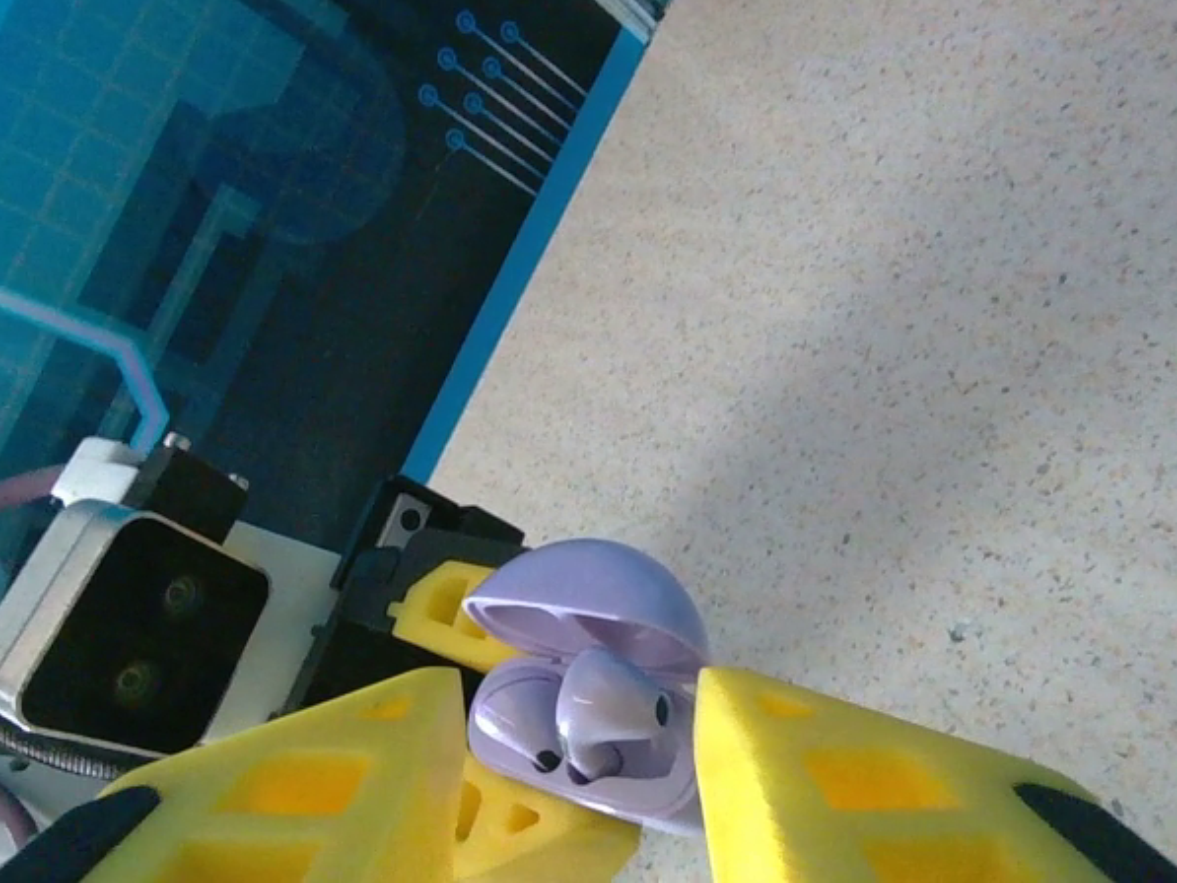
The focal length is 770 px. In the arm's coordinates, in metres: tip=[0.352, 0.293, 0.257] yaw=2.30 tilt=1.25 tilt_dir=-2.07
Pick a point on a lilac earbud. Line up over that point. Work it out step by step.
Lilac earbud: pixel (610, 700)
Spot straight below the gripper: (1174, 874)
Offset right in the image: about -0.010 m
Offset up in the image: about 0.006 m
Image right, in the arm's axes = (cos(yaw), sin(yaw)) = (cos(2.30), sin(2.30)) = (-0.666, 0.746)
Image up, in the arm's axes = (-sin(yaw), cos(yaw)) = (-0.746, -0.666)
Move = offset right * image right + offset up * image up = -0.010 * (-0.666, 0.746) + 0.006 * (-0.746, -0.666) = (0.002, -0.011) m
New position = tip + move = (0.352, 0.293) + (0.002, -0.011) = (0.354, 0.282) m
Length of the move = sqrt(0.002^2 + (-0.011)^2) = 0.011 m
Already lined up (within 0.02 m)? 0.011 < 0.02, so yes
